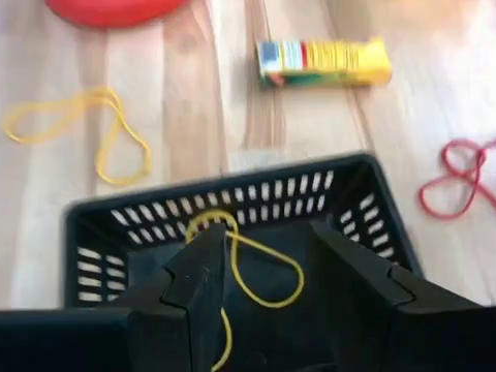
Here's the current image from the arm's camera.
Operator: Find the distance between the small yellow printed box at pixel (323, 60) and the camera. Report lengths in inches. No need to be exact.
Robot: 9 in.
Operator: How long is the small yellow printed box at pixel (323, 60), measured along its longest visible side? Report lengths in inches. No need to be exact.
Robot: 4 in.
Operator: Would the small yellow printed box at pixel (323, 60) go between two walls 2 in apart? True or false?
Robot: True.
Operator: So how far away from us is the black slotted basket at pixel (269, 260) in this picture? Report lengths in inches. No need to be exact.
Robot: 8 in.
